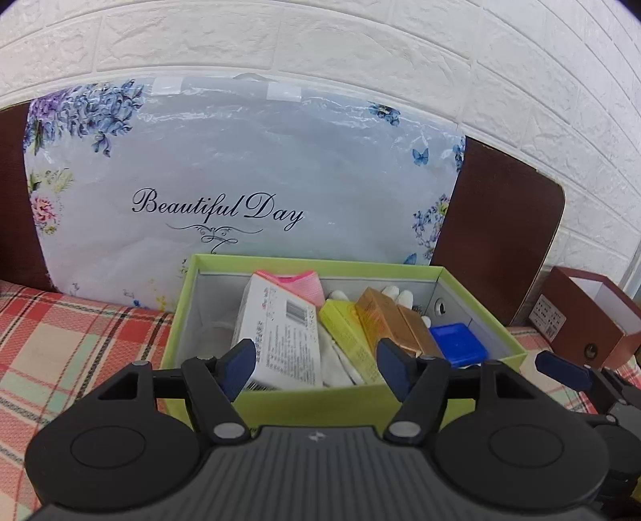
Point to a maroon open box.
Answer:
[585,316]

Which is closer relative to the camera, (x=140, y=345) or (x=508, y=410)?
(x=508, y=410)

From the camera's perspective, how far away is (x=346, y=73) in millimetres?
236

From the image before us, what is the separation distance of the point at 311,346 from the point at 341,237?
0.404 feet

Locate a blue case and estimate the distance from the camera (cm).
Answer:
[457, 341], 25.9 cm

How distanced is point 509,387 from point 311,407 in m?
0.113

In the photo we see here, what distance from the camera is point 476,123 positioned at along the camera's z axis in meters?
0.269

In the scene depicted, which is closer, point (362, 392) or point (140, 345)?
point (362, 392)

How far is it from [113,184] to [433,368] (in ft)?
1.000

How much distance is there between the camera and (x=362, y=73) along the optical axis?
0.776ft

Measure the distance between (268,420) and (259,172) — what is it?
0.203 metres

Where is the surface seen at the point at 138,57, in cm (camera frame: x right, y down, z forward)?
(-17.5, -20.9, 19.5)

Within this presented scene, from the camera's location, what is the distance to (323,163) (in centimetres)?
25.8

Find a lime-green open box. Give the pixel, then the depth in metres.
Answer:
[313,405], 0.157 metres

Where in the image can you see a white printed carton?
[280, 336]

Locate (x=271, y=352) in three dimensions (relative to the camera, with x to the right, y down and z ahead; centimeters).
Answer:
(-3.0, 5.4, 19.2)

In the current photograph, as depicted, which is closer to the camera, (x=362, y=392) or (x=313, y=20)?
(x=362, y=392)

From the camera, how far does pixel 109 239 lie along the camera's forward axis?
26.7 centimetres

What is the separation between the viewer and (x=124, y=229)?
10.39 inches

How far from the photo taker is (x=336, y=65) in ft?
0.755

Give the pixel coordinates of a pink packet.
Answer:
(304,284)

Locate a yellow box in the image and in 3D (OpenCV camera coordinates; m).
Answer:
(344, 325), at (0.024, 0.046, 0.252)

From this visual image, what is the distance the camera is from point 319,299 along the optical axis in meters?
0.280
